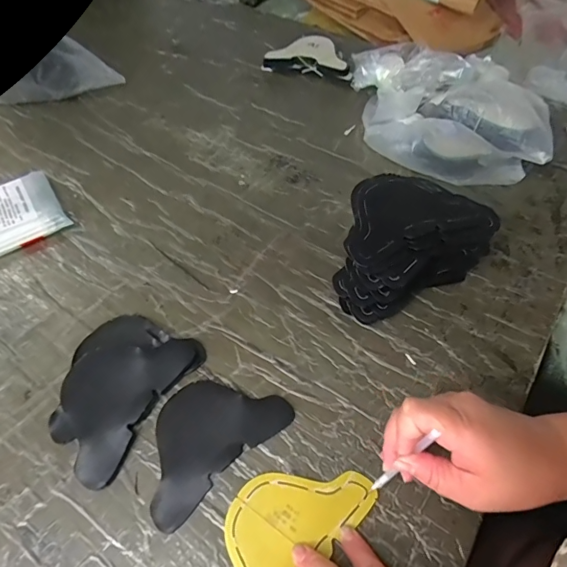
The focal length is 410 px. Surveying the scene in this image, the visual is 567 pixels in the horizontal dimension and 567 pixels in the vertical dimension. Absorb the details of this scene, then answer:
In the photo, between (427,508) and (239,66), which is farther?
(239,66)

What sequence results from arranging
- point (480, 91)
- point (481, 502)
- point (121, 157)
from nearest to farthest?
point (481, 502) → point (480, 91) → point (121, 157)

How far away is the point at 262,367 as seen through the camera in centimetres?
40.4

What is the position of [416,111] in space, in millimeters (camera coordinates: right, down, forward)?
(178, -230, 547)

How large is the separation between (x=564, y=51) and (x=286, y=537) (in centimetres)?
86.7

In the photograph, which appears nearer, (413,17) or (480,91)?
(480,91)

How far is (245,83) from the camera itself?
66.5 cm

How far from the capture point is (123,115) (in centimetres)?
62.8

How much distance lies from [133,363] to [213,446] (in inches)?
4.40

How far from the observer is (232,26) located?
2.440 feet

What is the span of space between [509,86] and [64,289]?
23.79 inches

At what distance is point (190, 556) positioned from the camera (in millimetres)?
318

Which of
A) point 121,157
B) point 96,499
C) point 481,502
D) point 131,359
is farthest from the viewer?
point 121,157

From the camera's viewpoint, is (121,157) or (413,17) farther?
(413,17)

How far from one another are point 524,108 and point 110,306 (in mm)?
538

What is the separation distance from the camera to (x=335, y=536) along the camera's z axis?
320 millimetres

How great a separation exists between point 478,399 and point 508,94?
418 mm

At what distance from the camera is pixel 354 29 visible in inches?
29.01

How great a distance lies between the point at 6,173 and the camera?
1.869 ft

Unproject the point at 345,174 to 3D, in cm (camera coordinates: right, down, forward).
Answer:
(8.4, -14.7, 55.3)

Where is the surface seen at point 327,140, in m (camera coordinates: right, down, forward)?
(0.063, -0.204, 0.585)

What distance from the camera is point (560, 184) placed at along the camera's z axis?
0.526 m

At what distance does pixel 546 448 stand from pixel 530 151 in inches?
14.47
